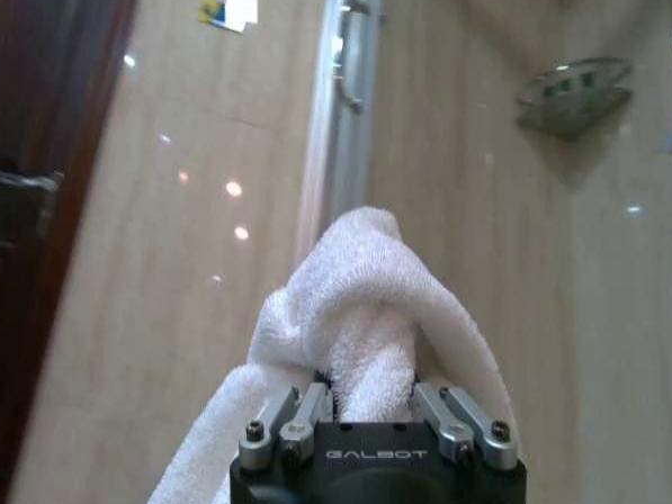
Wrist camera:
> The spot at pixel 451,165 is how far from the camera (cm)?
109.4 cm
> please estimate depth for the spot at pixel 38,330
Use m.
0.796 m
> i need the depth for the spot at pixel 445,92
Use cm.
114.6 cm
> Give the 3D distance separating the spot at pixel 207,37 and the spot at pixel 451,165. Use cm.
76.1 cm
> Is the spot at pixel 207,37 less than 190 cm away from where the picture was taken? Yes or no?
yes
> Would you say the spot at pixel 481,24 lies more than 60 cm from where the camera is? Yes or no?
yes
